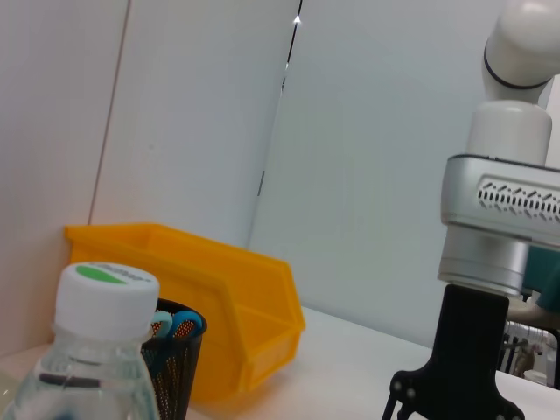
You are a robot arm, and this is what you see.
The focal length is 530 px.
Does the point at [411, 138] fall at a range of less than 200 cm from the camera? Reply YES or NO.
YES
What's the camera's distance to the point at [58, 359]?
roughly 17.3 cm
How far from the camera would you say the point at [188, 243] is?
roughly 61.7 cm
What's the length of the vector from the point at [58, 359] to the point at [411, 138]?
roughly 73.3 cm
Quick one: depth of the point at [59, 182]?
roughly 50.2 cm
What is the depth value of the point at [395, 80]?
roughly 83.5 cm
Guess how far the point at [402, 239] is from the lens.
roughly 84.1 cm
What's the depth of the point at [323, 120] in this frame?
roughly 88.0 cm
